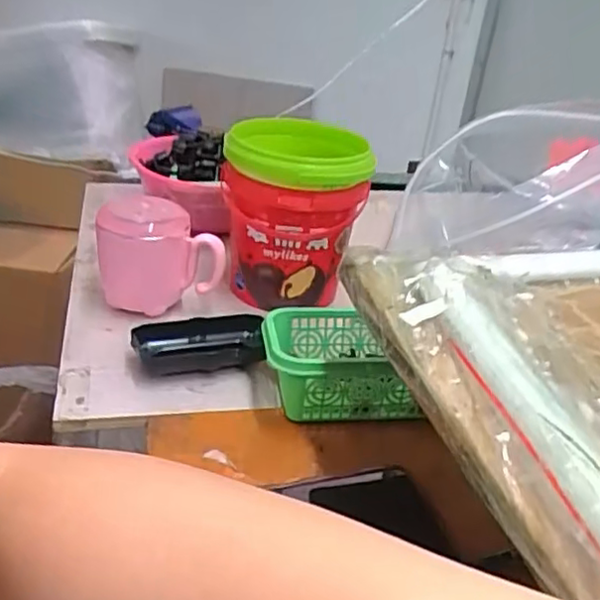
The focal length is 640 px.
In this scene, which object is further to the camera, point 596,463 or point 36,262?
point 36,262

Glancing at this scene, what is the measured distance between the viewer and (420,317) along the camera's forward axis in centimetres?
34.1

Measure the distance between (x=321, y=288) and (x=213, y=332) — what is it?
0.121m

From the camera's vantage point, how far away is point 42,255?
1.481 m

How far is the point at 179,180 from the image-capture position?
2.270 feet

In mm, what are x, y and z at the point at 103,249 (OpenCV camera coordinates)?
(-168, -43, 550)

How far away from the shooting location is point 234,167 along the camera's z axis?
1.831 ft

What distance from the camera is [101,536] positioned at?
164 millimetres

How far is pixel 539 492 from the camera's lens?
0.754ft

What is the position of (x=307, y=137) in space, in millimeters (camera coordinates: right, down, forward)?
(8, -159, 629)

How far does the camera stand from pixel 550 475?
23.2 centimetres

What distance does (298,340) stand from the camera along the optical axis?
0.518 metres

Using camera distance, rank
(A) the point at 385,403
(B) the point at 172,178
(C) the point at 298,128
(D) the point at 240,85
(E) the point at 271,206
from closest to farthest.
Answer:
(A) the point at 385,403 → (E) the point at 271,206 → (C) the point at 298,128 → (B) the point at 172,178 → (D) the point at 240,85

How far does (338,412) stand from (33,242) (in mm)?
1209

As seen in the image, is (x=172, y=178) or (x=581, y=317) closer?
(x=581, y=317)

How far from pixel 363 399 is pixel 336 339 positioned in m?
0.073

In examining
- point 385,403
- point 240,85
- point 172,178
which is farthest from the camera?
point 240,85

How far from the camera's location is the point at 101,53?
1.625 m

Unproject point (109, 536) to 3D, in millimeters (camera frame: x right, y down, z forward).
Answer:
(-49, 60, 164)

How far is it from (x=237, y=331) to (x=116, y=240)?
12.6cm

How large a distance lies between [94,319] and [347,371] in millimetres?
252

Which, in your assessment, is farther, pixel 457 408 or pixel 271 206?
pixel 271 206

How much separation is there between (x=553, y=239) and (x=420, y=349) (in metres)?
0.222
